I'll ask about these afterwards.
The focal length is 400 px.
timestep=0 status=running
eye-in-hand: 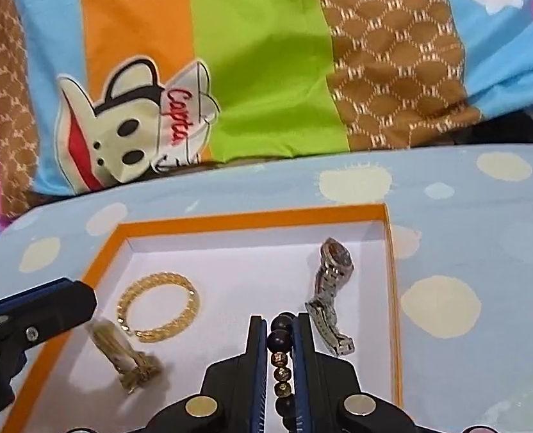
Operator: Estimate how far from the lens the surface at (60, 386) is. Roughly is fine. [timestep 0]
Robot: 21cm
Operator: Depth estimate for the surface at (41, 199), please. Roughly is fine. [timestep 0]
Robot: 47cm
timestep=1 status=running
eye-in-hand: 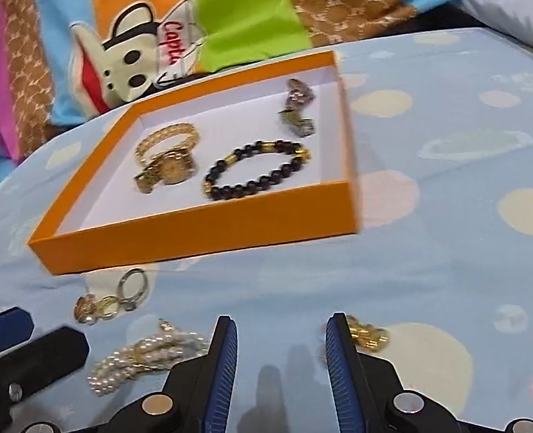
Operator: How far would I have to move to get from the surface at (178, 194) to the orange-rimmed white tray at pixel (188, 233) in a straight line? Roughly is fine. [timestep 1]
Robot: 8cm
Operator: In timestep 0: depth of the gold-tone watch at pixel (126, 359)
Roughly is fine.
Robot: 20cm
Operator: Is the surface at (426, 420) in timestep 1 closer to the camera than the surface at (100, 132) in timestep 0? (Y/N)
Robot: Y
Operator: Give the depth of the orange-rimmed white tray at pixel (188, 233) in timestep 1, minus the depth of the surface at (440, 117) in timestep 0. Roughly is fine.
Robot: -16cm
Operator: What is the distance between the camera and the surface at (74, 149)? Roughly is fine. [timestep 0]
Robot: 44cm
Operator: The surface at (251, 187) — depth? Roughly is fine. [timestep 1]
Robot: 24cm
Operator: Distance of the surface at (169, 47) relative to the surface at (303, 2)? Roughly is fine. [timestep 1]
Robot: 19cm
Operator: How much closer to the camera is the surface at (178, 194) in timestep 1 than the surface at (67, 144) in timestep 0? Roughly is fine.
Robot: 17cm
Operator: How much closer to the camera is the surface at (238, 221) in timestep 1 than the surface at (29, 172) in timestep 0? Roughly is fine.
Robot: 27cm
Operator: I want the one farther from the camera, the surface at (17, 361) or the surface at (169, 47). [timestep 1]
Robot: the surface at (169, 47)
